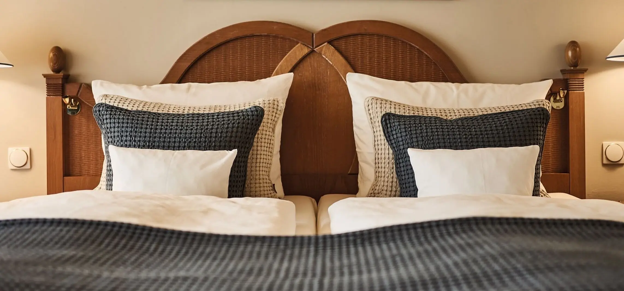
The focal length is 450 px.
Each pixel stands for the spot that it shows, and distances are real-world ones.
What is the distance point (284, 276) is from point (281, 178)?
1.22 meters

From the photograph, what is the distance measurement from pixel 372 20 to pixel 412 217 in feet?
3.86

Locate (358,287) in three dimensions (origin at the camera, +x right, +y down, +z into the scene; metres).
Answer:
(0.06, 0.19, 0.60)

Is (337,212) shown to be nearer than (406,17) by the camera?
Yes

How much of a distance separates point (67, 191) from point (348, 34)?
4.49 ft

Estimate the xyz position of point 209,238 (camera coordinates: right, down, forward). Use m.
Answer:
(-0.19, 0.17, 0.82)

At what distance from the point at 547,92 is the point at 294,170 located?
108cm

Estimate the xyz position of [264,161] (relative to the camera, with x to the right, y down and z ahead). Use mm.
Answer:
(-168, 56, 1577)

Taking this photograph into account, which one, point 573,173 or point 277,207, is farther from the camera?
point 573,173

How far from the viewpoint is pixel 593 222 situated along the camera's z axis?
0.88 meters

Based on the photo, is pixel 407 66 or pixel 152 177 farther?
pixel 407 66

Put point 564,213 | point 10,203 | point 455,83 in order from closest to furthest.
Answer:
1. point 564,213
2. point 10,203
3. point 455,83

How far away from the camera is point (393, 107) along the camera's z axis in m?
1.59

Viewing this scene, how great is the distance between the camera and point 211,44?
6.17 feet

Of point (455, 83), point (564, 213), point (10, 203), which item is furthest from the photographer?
point (455, 83)

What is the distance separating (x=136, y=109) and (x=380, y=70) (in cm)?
99

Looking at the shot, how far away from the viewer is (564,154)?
1.92 metres

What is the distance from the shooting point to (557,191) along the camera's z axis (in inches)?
74.7

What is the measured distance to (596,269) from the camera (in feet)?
2.03

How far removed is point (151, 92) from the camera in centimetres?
173

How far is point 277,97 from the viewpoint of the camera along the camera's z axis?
1.72m

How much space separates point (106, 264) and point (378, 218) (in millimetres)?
555

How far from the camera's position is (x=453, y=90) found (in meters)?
1.75
